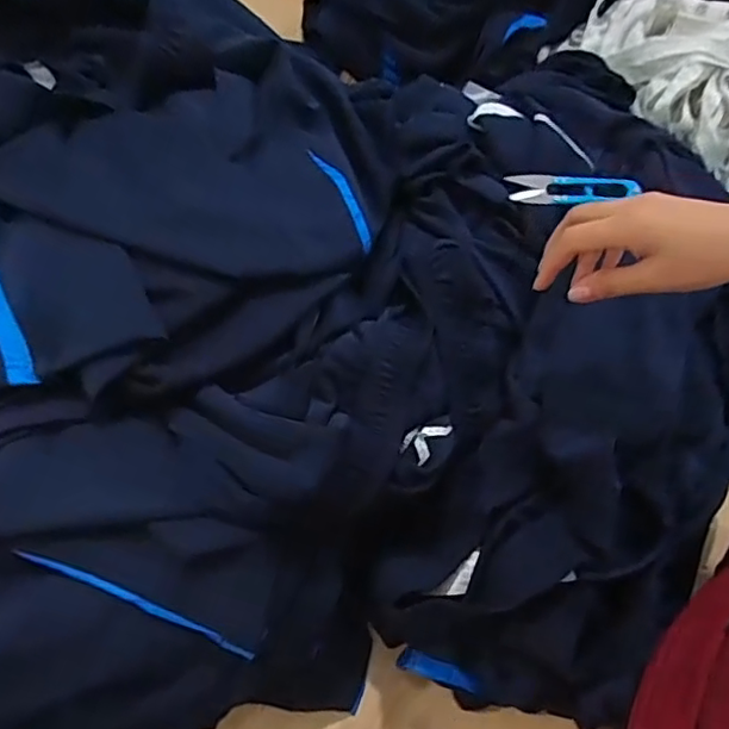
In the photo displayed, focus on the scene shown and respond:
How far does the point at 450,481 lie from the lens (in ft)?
1.646

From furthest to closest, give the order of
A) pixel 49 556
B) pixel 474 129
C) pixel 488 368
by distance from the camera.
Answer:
pixel 474 129, pixel 488 368, pixel 49 556

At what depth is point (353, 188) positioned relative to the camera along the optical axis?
575 mm

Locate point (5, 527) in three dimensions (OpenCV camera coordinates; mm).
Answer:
(-222, 102, 417)

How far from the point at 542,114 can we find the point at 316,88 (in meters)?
0.210

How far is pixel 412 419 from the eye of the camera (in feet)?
1.630

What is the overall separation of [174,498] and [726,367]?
50.2 centimetres

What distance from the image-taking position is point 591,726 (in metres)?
0.495

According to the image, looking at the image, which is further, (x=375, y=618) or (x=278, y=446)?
(x=375, y=618)

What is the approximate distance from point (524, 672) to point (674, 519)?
0.553ft

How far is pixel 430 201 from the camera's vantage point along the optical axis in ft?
2.016

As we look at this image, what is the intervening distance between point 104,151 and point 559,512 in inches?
17.45

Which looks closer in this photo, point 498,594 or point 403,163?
point 498,594

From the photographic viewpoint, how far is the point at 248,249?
50.5 centimetres

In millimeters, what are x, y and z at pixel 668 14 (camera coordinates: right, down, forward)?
(316, -359, 698)

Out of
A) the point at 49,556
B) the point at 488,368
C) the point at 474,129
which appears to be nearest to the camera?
the point at 49,556

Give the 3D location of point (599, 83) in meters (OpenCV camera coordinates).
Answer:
(0.242, -0.285, 0.690)

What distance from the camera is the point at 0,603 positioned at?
1.345 ft

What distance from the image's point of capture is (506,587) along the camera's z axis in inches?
18.20

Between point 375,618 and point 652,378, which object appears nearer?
point 375,618

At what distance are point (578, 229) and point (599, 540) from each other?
8.98 inches

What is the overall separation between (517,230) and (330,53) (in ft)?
1.324

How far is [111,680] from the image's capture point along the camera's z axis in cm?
40.5
